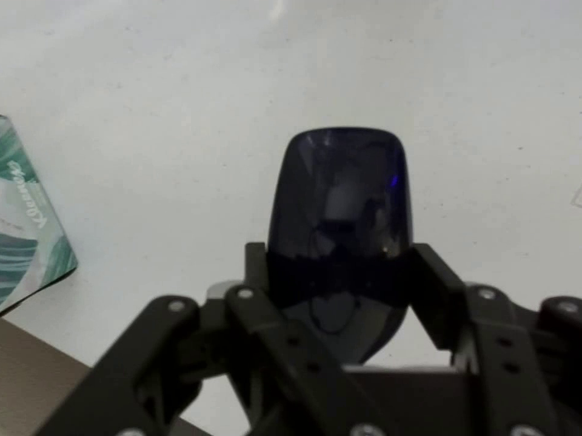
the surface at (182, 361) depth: 11.0 cm
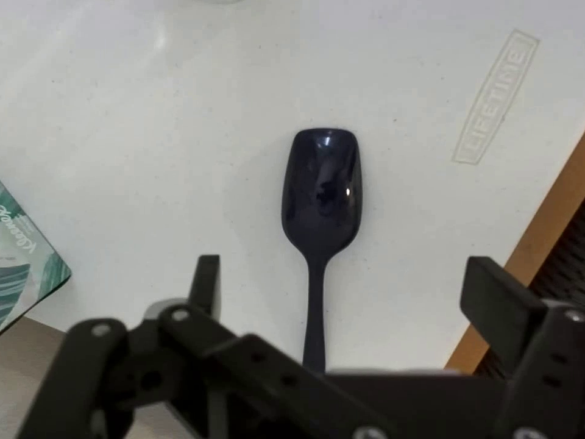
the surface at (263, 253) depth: 33.8 cm
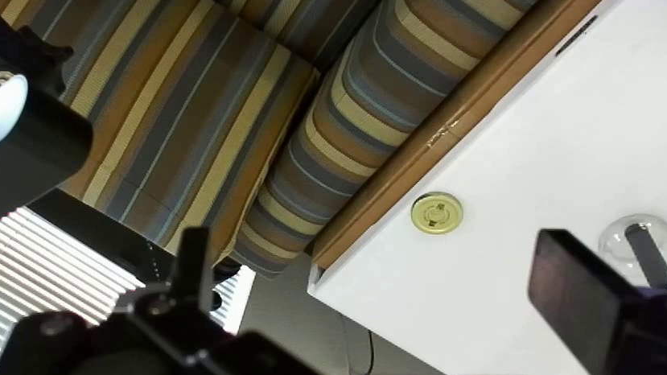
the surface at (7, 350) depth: 9.5 cm
